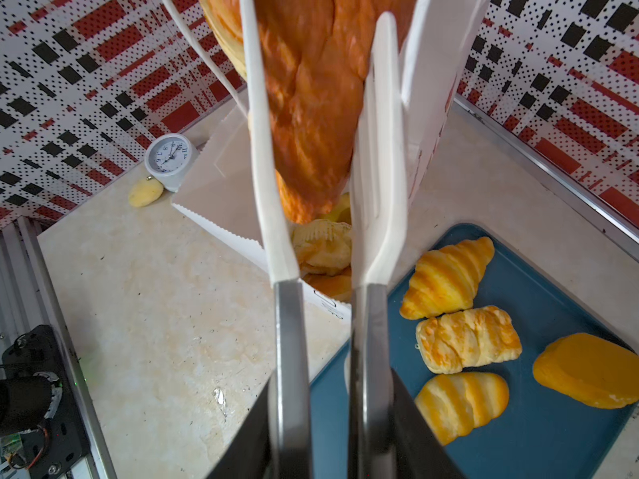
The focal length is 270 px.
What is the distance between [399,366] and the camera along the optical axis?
34.4cm

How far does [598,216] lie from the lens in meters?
0.376

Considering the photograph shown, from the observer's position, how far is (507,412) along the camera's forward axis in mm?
312

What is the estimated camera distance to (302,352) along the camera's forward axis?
68mm

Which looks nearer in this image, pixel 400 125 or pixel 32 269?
pixel 400 125

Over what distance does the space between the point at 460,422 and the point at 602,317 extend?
233 millimetres

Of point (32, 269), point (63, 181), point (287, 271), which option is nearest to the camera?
point (287, 271)

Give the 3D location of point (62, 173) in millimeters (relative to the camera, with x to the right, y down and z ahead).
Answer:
(-471, -114, 510)

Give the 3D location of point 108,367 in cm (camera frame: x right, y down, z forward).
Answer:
(-30.8, 17.6, 40.9)

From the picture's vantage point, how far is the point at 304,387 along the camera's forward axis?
0.217 feet

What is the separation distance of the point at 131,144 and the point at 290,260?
630 millimetres

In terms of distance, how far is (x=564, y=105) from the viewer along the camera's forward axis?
0.367 meters

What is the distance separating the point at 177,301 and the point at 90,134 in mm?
334

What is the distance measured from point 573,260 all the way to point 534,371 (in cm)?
17.5

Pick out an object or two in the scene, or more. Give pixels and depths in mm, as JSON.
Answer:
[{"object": "croissant", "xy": [447, 278], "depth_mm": 323}, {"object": "long golden fake bread", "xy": [310, 104], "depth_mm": 86}]

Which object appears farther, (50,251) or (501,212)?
(50,251)

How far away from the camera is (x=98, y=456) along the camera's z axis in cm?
37.3

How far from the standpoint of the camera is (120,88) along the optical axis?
0.471 metres
